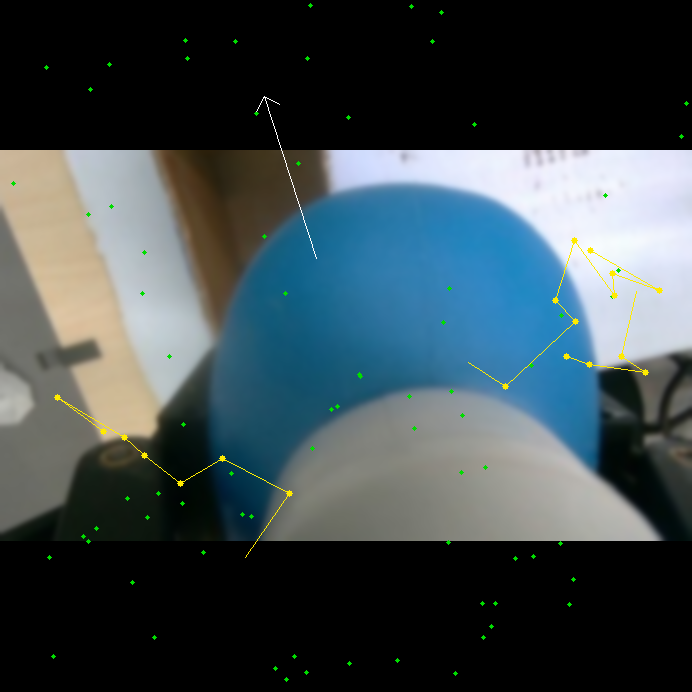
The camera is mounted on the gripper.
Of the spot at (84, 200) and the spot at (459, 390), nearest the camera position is the spot at (459, 390).
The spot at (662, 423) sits 113.4 cm from the camera.
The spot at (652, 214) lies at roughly 45.0 cm from the camera.
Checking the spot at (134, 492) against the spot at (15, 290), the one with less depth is the spot at (134, 492).
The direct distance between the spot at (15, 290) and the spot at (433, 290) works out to 128.1 cm.
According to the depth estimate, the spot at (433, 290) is 7.8 cm from the camera.
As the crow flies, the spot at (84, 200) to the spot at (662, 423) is 131.2 cm.
